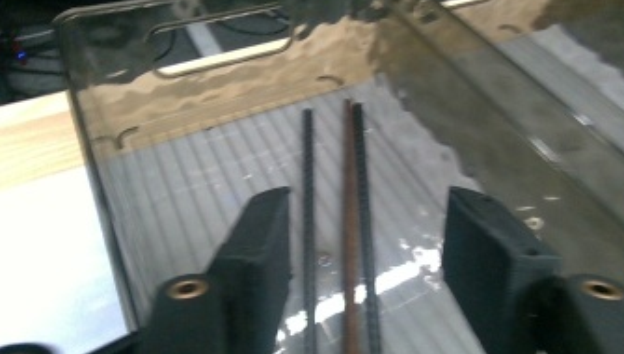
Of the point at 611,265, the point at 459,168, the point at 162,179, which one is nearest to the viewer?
the point at 611,265

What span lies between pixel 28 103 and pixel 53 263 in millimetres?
127

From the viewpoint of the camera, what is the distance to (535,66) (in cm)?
31.2

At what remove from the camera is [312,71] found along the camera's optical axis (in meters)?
0.27

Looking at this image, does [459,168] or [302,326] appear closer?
[302,326]

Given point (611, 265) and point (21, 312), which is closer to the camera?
point (611, 265)

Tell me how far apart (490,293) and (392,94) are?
0.18 meters

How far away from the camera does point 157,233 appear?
20.7 cm

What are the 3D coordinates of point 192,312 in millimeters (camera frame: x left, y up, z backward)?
(18, -21, -62)

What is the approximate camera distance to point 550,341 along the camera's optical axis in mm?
67

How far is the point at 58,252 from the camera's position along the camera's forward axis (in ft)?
0.66

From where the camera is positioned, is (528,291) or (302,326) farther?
(302,326)

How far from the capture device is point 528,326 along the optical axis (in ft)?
0.23

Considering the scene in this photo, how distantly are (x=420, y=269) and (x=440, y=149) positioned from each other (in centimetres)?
6.3

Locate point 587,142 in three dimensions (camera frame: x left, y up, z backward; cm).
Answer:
(-11.5, 1.4, -16.3)

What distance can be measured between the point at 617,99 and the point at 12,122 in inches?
16.16

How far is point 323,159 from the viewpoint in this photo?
240mm

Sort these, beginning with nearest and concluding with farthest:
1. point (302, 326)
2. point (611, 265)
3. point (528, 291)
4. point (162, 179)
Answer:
point (528, 291) → point (611, 265) → point (302, 326) → point (162, 179)

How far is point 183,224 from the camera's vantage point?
0.692ft

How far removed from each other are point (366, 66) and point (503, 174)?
132 mm

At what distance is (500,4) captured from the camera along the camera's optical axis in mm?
324

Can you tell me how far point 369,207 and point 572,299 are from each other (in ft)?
0.52

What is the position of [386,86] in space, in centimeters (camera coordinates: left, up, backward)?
(-4.6, 5.6, -25.1)
